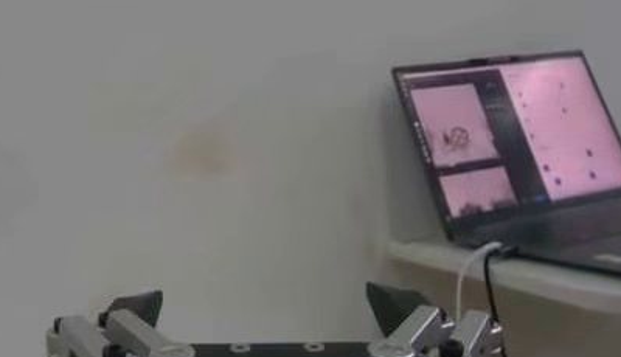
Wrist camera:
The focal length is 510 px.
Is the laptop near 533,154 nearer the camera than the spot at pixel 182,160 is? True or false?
False
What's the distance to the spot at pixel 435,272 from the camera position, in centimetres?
78.1 centimetres
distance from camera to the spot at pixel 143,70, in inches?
24.5 inches
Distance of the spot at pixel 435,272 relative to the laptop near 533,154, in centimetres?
22.2 centimetres
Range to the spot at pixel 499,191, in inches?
29.3 inches
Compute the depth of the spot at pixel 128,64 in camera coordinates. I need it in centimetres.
61.5 centimetres
